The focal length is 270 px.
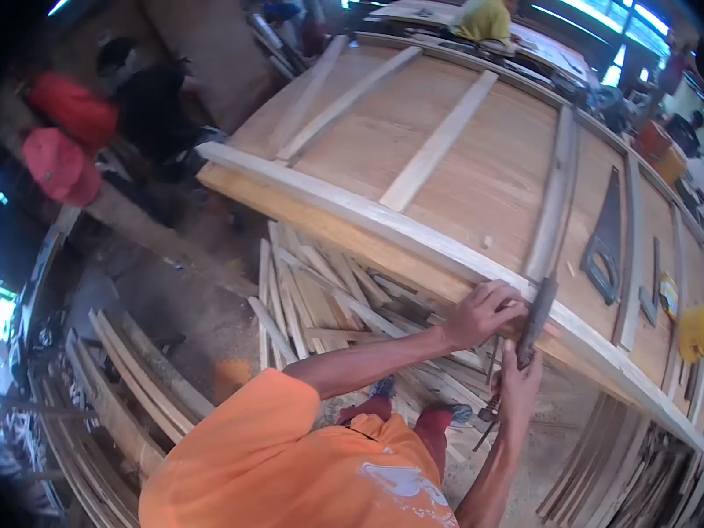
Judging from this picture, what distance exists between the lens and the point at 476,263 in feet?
1.391

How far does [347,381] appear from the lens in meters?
0.383

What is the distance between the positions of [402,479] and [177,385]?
1343 mm

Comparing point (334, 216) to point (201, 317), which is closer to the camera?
point (334, 216)

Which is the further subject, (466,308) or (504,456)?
(466,308)

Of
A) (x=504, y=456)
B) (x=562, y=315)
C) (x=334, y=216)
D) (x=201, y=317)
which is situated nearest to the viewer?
(x=504, y=456)

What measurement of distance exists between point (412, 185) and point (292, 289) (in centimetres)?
107.4

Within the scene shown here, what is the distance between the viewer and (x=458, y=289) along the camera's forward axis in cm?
45.6

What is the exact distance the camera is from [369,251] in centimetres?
50.6

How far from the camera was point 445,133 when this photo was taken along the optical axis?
1.807 feet

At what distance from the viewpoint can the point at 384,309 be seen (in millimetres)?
1471

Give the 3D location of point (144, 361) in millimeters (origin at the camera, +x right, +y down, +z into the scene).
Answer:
(-1258, 553, 1191)

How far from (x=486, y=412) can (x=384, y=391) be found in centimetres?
111.1

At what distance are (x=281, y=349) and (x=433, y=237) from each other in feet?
4.013

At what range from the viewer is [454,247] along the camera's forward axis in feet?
1.452

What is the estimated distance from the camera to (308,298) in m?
1.413

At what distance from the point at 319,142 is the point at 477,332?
1.878 ft

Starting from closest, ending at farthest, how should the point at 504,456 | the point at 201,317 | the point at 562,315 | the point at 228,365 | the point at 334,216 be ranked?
the point at 504,456 < the point at 562,315 < the point at 334,216 < the point at 228,365 < the point at 201,317

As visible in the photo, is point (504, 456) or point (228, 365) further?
point (228, 365)

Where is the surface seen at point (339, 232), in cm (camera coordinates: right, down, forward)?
(-2.5, -6.1, 52.5)

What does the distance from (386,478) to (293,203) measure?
53.5 centimetres

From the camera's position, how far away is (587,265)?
1.376 feet

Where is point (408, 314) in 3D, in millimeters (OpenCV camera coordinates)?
(298, 265, 1391)
